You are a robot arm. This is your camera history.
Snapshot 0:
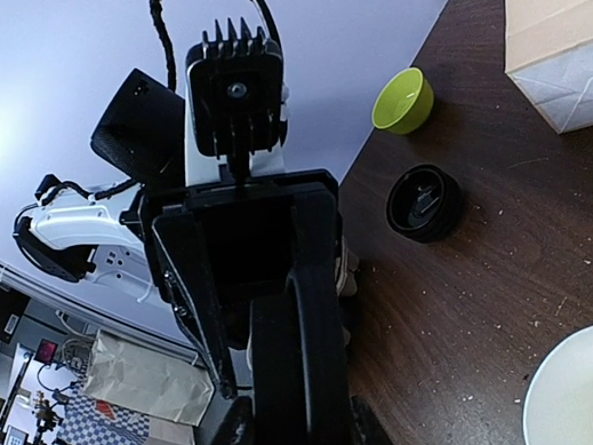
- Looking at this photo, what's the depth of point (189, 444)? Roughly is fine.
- 72cm
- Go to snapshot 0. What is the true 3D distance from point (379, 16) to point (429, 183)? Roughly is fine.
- 43cm
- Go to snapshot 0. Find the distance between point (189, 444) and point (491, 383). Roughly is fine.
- 67cm
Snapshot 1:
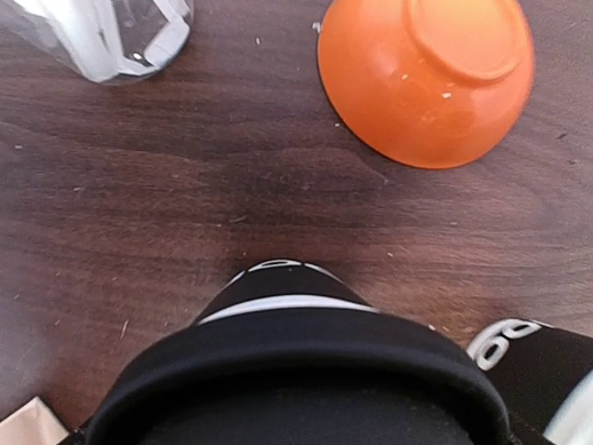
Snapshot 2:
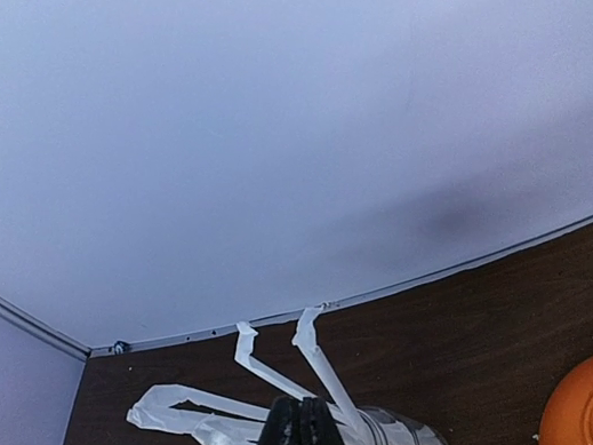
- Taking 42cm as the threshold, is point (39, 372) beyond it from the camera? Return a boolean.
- true
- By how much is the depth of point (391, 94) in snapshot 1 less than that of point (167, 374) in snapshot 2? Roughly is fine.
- 36cm
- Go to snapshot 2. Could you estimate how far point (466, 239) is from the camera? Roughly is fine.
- 33cm
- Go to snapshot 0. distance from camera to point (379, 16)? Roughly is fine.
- 68cm
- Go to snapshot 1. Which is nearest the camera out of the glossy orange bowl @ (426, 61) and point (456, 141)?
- the glossy orange bowl @ (426, 61)
